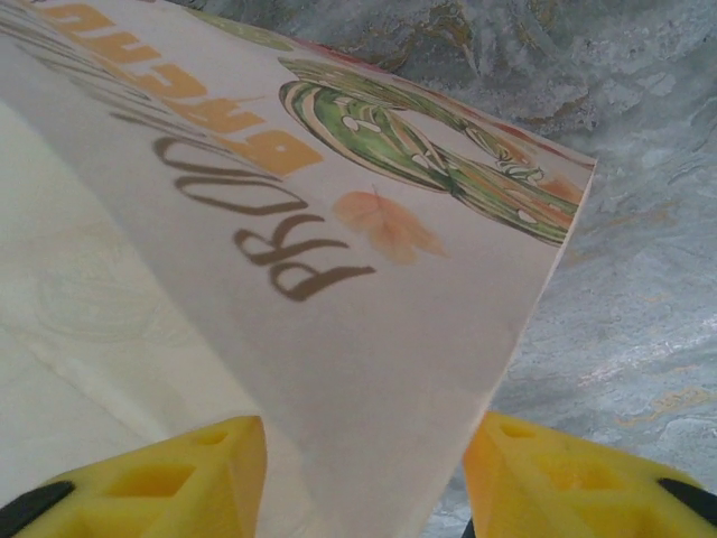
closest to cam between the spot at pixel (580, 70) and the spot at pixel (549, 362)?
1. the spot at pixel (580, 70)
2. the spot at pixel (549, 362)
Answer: 1. the spot at pixel (580, 70)
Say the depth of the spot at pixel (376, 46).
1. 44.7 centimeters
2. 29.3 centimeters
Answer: 2. 29.3 centimeters
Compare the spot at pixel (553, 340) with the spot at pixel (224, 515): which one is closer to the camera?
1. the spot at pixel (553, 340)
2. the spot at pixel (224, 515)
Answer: 2. the spot at pixel (224, 515)
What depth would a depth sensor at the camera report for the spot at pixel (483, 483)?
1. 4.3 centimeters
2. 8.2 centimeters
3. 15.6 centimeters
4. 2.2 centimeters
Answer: 2. 8.2 centimeters
